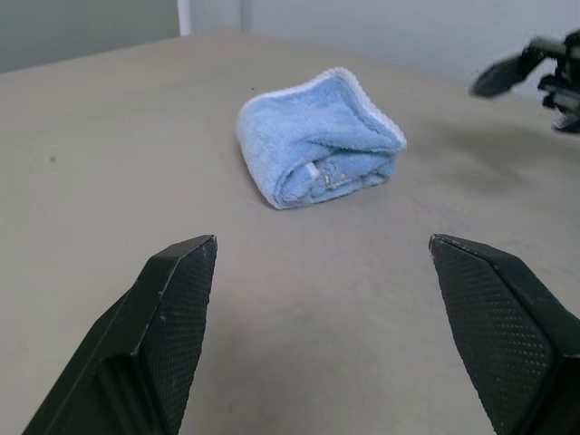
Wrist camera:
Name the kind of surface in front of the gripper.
A plain, flat greyish-beige surface
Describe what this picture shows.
A folded light blue cloth with a pale edge lies on a plain flat surface, with two dark gripper fingers in the foreground and part of another dark mechanical object at the upper right.
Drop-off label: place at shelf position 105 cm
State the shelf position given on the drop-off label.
105 cm
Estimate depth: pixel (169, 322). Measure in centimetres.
Looking through the camera, pixel (169, 322) is about 6.8cm away.
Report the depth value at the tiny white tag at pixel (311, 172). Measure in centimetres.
Judging by eye, the tiny white tag at pixel (311, 172) is 26.4cm from the camera.
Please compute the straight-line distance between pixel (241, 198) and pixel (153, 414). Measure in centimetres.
Straight-line distance, pixel (241, 198) to pixel (153, 414): 22.9cm.
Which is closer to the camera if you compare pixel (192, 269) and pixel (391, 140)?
Between pixel (391, 140) and pixel (192, 269), the nearer to the camera turns out to be pixel (192, 269).
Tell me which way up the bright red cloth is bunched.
The cloth is light blue, not red.
